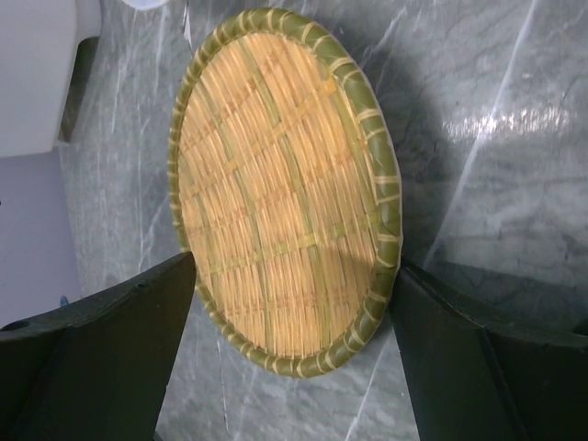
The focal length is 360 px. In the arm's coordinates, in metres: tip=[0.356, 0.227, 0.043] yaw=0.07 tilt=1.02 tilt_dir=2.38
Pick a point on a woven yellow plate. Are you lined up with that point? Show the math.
Woven yellow plate: at (285, 178)
Where the gripper would land if lowered vertically: (322, 253)
Offset right in the picture ≈ -0.029 m
Offset up in the picture ≈ 0.032 m
Picture right, in the arm's axes = (cos(yaw), sin(yaw)) = (cos(0.07), sin(0.07)) = (0.998, 0.070)
Picture up, in the arm's axes = (-sin(yaw), cos(yaw)) = (-0.070, 0.998)
Move = offset right × picture right + offset up × picture up = -0.029 × (0.998, 0.070) + 0.032 × (-0.070, 0.998) = (-0.031, 0.030) m
Target = tip + move = (0.356, 0.227) + (-0.031, 0.030) = (0.325, 0.257) m
Distance to move = √((-0.031)² + 0.030²) = 0.043 m
Lined up (within 0.02 m)? 0.043 ≥ 0.02, so no
